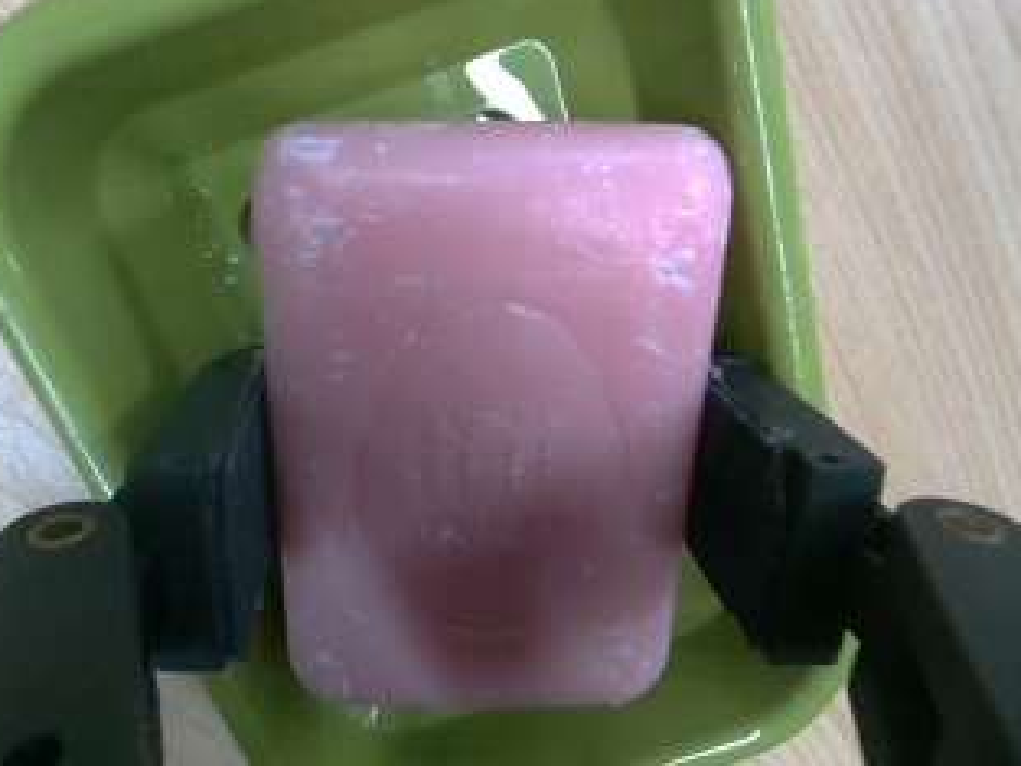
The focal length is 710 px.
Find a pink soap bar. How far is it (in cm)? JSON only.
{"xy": [487, 252], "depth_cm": 7.0}
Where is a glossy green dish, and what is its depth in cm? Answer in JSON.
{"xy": [125, 92], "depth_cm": 8.4}
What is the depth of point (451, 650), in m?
0.084
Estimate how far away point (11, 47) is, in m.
0.067
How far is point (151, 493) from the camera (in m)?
0.066
